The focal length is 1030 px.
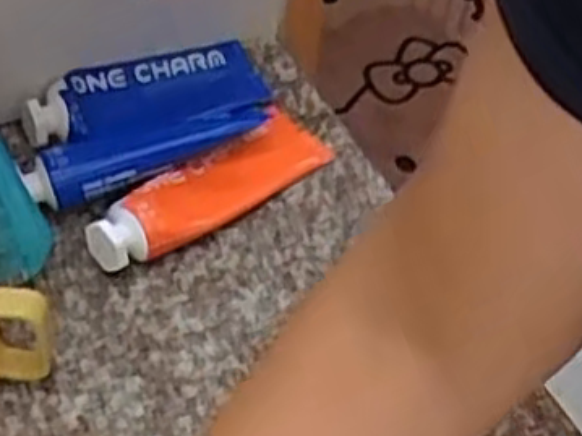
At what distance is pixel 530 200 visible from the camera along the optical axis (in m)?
0.31

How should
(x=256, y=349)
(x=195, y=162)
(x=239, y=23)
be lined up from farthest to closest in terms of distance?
1. (x=239, y=23)
2. (x=195, y=162)
3. (x=256, y=349)

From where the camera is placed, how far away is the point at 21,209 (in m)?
0.51

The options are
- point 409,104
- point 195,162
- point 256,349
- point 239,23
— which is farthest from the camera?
point 409,104

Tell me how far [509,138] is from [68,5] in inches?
14.31

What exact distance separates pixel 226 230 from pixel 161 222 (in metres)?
0.04

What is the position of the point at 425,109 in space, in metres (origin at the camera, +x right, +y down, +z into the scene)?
(0.228, -0.184, 1.755)

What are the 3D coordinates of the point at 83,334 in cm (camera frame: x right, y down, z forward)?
(-10.6, 6.0, 53.0)

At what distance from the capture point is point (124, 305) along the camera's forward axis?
1.772 ft

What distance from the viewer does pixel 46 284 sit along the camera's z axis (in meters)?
0.55

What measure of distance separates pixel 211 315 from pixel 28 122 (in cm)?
17.4

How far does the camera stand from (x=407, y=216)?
34.2 centimetres

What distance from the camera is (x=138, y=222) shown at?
0.54m

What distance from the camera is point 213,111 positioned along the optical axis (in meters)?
0.62

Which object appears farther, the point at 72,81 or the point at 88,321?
the point at 72,81

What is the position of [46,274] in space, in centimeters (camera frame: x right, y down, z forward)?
(-13.0, 3.0, 54.9)

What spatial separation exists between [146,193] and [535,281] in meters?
0.29

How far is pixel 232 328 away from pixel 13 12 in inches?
8.47

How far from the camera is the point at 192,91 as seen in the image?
628 mm

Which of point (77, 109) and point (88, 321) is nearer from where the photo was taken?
point (88, 321)

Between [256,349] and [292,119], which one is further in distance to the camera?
[292,119]

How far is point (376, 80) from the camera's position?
1.80 meters
